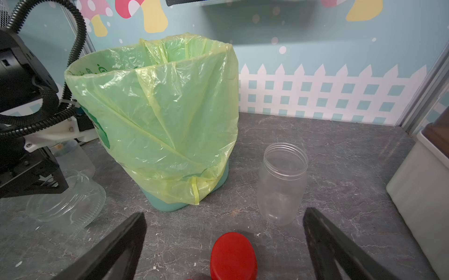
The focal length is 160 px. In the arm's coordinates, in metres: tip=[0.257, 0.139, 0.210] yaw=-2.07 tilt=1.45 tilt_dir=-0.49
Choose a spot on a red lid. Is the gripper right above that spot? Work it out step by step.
Red lid: at (233, 256)
Going straight down, the gripper lands: below the image
Error right in the image ≈ 0.004 m
Error up in the image ≈ 0.049 m
Image right, in the arm's axes = (cos(yaw), sin(yaw)) = (cos(-2.07), sin(-2.07)) = (-0.479, -0.878)
Image up, in the arm's axes = (-sin(yaw), cos(yaw)) = (0.878, -0.479)
Move = error right × image right + error up × image up = 0.004 × (-0.479, -0.878) + 0.049 × (0.878, -0.479) = (0.041, -0.027) m
Goal = tip + move = (0.257, 0.139) + (0.041, -0.027) = (0.298, 0.112) m
Length of the move = √(0.041² + (-0.027)²) = 0.049 m
Lined up (within 0.02 m)? 0.049 ≥ 0.02, so no
